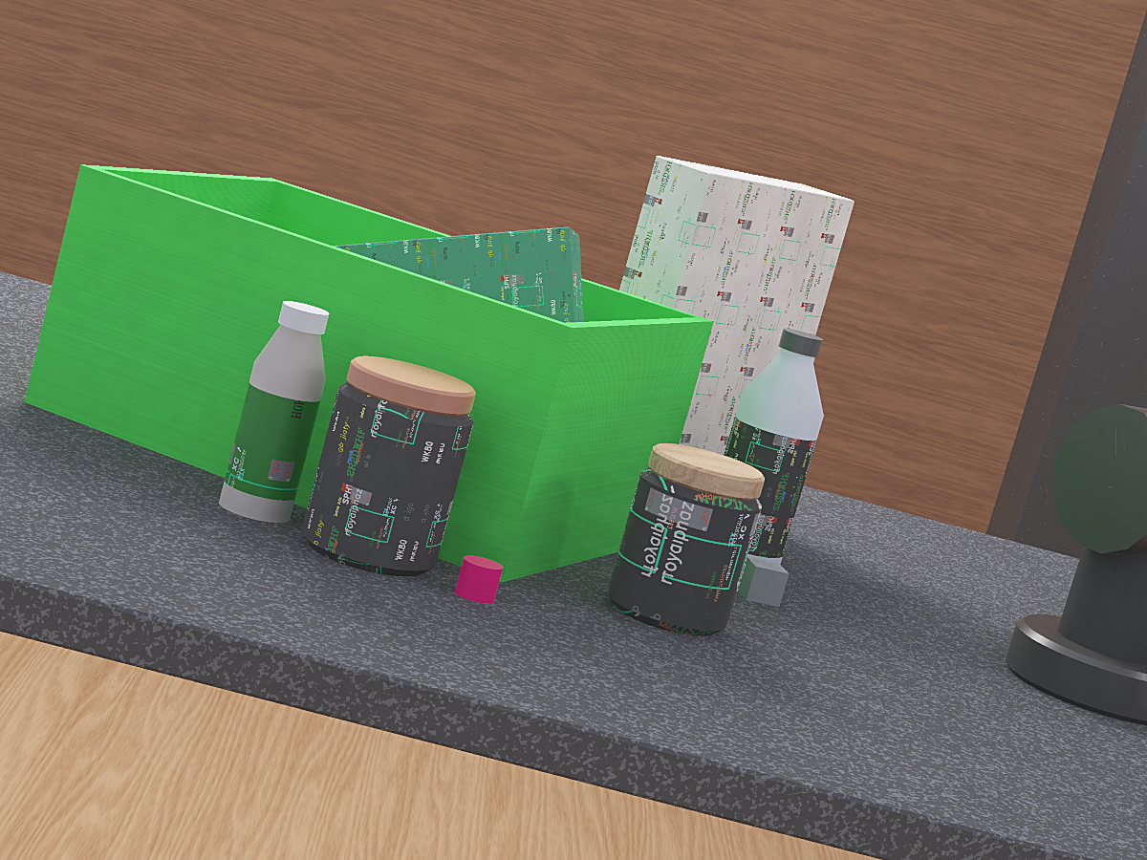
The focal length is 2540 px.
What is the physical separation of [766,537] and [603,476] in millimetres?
171

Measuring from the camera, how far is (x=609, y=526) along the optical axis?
69.82 inches

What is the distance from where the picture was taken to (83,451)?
1.667 m

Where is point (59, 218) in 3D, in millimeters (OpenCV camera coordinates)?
(-977, -403, 4839)

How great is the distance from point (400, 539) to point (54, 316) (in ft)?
1.145

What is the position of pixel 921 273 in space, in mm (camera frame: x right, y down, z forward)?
(631, -283, 4605)

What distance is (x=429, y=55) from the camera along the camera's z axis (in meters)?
4.690

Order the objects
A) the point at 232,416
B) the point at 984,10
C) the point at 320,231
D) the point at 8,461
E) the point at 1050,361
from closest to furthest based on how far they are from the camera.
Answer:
the point at 8,461 → the point at 232,416 → the point at 320,231 → the point at 1050,361 → the point at 984,10

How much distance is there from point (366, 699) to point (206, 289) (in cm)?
44.0

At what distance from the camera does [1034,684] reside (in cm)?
173.6

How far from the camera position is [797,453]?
6.026 feet

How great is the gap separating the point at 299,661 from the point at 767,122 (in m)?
3.367

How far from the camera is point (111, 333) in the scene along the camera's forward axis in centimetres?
173.2

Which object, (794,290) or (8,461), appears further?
(794,290)

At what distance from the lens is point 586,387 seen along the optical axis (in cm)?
165.2

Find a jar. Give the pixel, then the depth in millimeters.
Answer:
(686, 540), 1602 millimeters

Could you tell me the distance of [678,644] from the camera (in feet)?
5.219

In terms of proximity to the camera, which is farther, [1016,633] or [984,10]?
[984,10]
